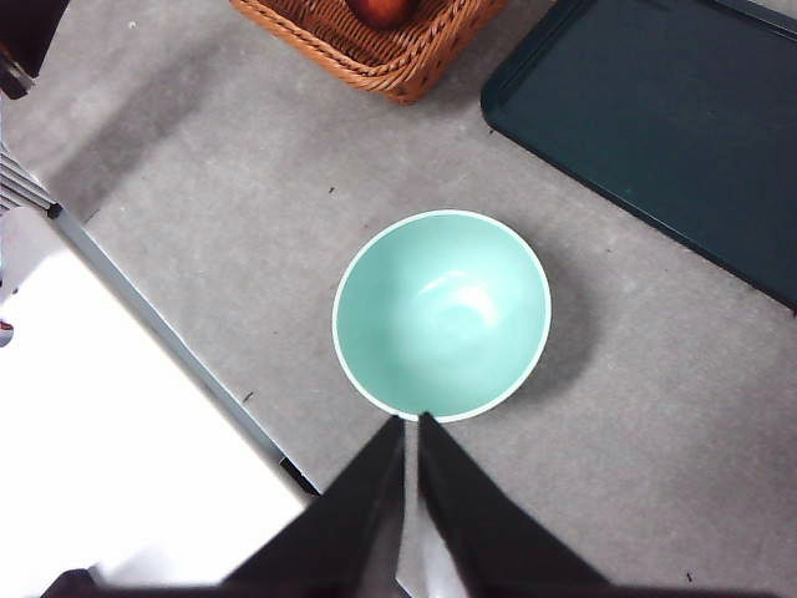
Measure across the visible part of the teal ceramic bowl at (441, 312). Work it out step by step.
Physical size ≈ 12.3 cm
Edges: (333, 315), (551, 315)
Apparent size = 551 - 333 = 218 px
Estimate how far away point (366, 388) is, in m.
0.310
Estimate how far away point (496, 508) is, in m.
0.082
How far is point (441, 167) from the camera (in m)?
0.398
